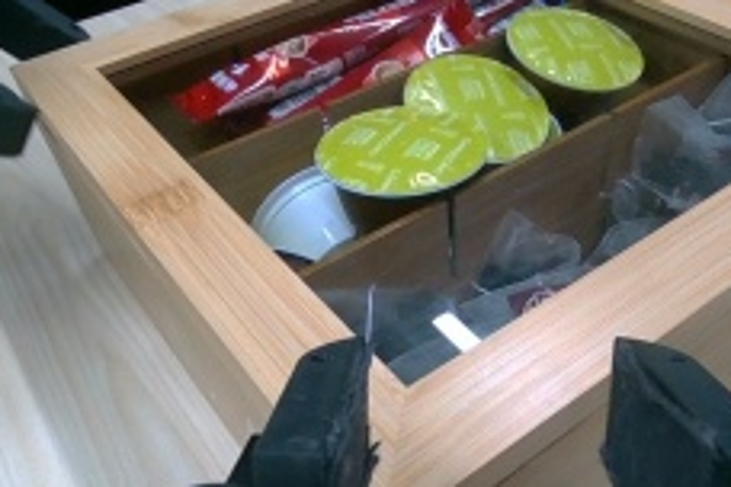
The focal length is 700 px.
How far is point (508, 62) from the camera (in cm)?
26.6
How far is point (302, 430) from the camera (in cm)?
7.4
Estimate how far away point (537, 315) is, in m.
0.156
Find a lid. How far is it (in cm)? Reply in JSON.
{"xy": [569, 46], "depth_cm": 25.9}
